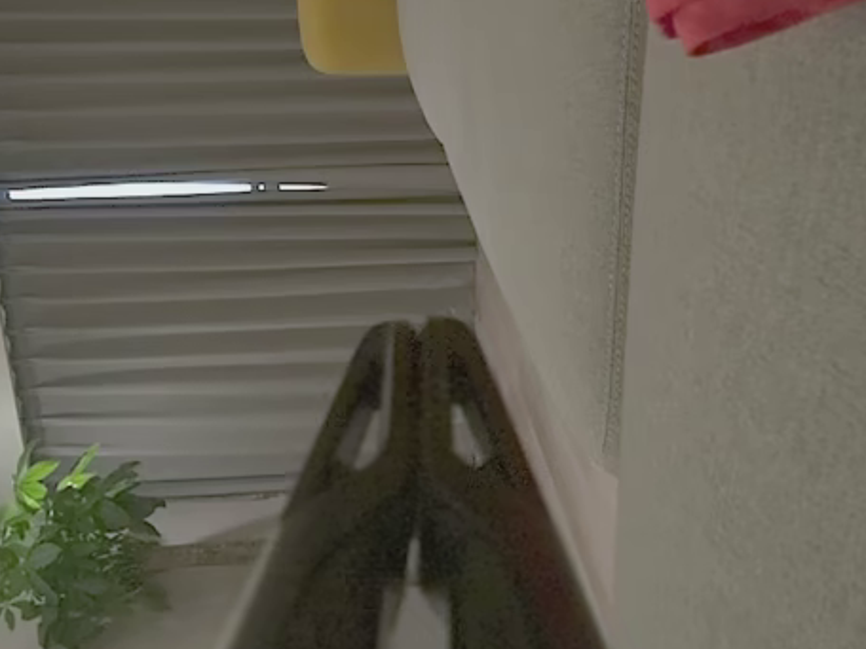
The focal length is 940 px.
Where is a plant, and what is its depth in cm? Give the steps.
Position in the image: (73, 537)
Endpoints: (13, 484), (122, 616)
Apparent span = sqrt((122 - 13)**2 + (616 - 484)**2) = 171 px
Actual span ~ 63.6 cm
Distance from the camera = focal length * actual span / apparent span = 940 * 63.6 / 171 = 349.6 cm
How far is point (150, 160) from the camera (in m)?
3.755
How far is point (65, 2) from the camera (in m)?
3.527
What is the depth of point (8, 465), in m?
4.140
